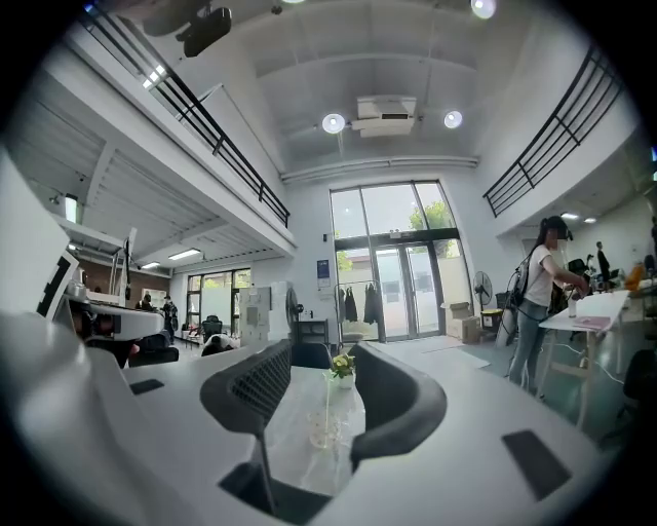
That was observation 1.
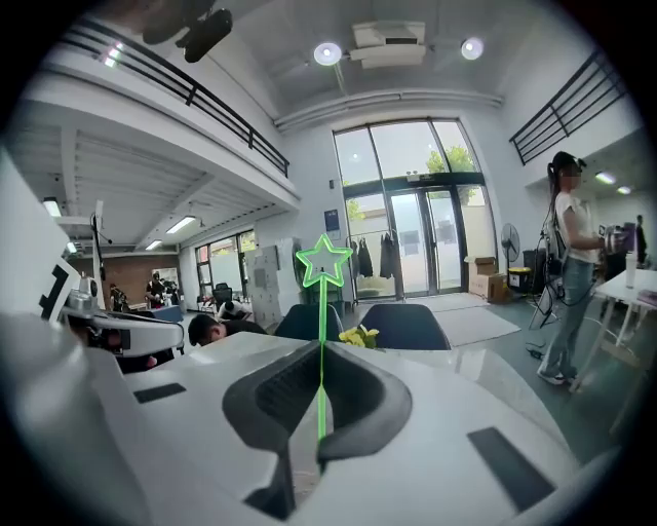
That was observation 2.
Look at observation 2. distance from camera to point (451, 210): 2.75 m
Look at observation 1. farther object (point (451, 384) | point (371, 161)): point (371, 161)
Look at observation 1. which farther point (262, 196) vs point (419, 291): point (419, 291)
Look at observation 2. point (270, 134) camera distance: 2.83 m
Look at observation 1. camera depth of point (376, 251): 3.79 m
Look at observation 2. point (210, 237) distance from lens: 4.34 m
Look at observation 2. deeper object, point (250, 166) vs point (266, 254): point (266, 254)
